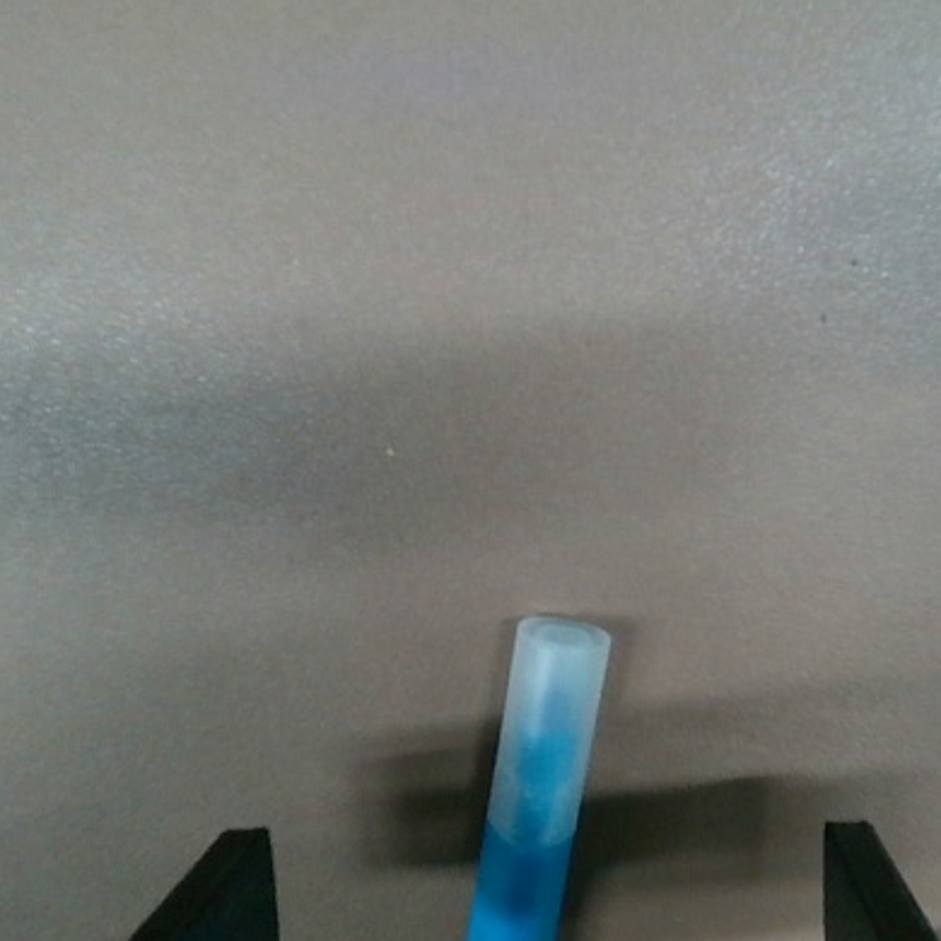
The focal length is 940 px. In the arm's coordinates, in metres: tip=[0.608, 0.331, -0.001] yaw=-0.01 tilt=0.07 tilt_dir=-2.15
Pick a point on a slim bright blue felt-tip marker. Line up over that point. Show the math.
Slim bright blue felt-tip marker: pixel (527, 862)
Spot straight below the gripper: (550, 840)
Gap right in the picture: about -0.002 m
Gap up in the picture: about 0.004 m
Picture right, in the arm's axes = (cos(yaw), sin(yaw)) = (cos(-0.01), sin(-0.01)) = (1.000, -0.010)
Picture up, in the arm's axes = (-sin(yaw), cos(yaw)) = (0.010, 1.000)
Move = gap right * picture right + gap up * picture up = -0.002 * (1.000, -0.010) + 0.004 * (0.010, 1.000) = (-0.002, 0.004) m
Goal = tip + move = (0.608, 0.331) + (-0.002, 0.004) = (0.606, 0.335) m
Length of the move = sqrt((-0.002)^2 + 0.004^2) = 0.004 m
Lined up before the move (within 0.02 m)? 0.004 < 0.02, so yes
